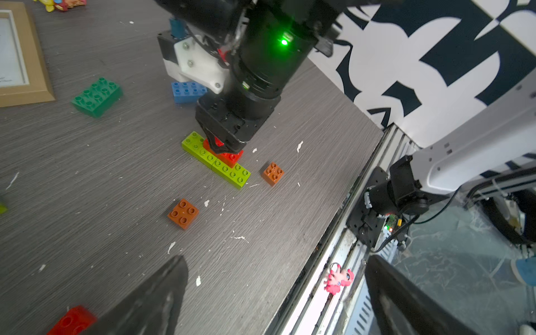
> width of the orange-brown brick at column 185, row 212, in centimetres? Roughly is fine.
about 3 cm
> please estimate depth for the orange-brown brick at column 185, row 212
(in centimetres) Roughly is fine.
about 28 cm
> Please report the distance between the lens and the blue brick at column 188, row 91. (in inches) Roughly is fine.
about 15 in
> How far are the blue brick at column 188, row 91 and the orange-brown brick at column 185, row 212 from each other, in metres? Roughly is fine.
about 0.22 m
